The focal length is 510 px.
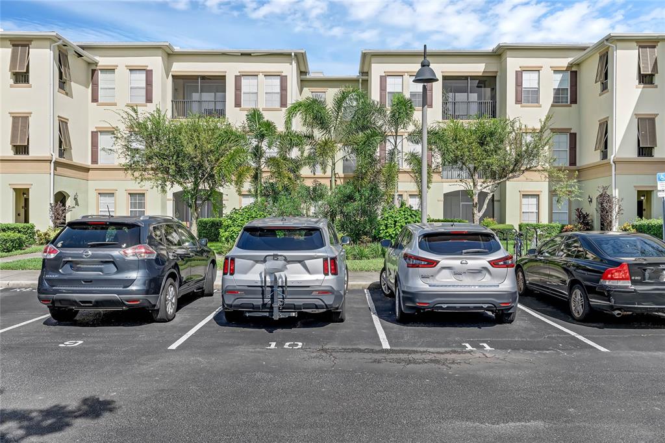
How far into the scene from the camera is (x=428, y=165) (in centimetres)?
2362

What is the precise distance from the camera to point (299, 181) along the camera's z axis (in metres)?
18.9

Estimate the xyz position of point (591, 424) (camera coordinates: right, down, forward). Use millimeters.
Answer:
(2266, 1777, 4422)

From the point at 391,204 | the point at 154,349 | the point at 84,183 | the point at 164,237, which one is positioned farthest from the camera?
the point at 84,183

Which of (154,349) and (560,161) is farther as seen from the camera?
(560,161)

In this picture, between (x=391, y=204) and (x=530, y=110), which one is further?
(x=530, y=110)

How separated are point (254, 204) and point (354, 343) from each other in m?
11.1

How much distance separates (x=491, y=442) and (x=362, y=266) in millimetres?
10982

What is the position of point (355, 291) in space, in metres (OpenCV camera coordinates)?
(0.55, 1.67, 12.05)

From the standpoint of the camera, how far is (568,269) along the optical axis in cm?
905

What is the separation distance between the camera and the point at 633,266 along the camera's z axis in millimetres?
7926

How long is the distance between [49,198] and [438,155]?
18510 millimetres

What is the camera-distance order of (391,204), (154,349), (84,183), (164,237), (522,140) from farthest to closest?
(84,183), (522,140), (391,204), (164,237), (154,349)

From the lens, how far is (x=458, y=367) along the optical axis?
6.10m

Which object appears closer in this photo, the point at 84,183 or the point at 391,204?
the point at 391,204

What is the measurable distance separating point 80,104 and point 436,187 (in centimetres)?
1971

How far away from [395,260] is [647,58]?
73.5ft

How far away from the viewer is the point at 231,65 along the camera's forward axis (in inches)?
1112

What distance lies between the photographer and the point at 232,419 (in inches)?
179

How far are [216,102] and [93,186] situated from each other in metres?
8.31

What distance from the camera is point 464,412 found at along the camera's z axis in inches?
186

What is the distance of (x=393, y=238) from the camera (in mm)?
17609

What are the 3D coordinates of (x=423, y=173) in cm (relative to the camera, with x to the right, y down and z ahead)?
(247, -130, 1379)
